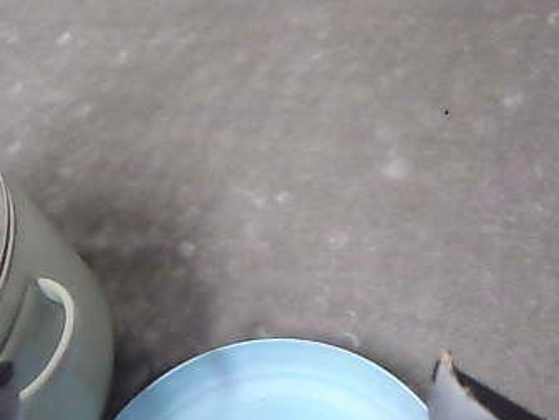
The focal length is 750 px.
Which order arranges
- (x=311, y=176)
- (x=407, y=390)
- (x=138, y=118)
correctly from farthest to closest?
1. (x=138, y=118)
2. (x=311, y=176)
3. (x=407, y=390)

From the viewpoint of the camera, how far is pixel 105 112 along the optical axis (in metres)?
0.608

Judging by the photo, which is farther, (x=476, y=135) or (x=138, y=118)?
(x=138, y=118)

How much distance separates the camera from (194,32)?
0.644m

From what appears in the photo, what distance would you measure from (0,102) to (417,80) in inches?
14.46

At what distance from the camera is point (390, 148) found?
1.637 ft

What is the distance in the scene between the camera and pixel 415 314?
16.39 inches

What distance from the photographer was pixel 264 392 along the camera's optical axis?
402 mm

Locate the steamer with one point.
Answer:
(55, 407)

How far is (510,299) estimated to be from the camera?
1.337ft

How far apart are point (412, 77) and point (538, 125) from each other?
97 mm

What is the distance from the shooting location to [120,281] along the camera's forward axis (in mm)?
488

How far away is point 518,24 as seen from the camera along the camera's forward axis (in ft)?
1.772

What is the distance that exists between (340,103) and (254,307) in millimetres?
173

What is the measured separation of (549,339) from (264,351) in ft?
0.475

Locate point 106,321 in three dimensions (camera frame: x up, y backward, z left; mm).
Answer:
(-62, -411, 96)

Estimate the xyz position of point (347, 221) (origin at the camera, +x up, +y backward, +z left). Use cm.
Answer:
(-0.7, -47.0, -4.2)

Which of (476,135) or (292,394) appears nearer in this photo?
(292,394)
